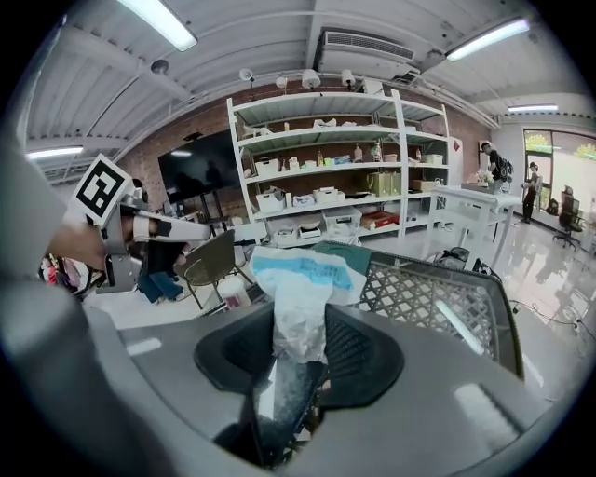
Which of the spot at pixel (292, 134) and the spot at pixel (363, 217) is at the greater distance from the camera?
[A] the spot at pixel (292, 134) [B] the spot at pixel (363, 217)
[B]
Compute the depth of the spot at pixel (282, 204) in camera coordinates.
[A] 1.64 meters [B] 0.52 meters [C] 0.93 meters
[A]
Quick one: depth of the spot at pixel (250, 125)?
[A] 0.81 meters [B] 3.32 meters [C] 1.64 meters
[C]
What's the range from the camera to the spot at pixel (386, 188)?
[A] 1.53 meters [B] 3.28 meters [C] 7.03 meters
[A]
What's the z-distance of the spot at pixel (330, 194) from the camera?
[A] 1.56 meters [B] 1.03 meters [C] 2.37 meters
[A]
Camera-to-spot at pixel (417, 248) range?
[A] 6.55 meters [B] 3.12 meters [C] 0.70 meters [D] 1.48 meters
[D]
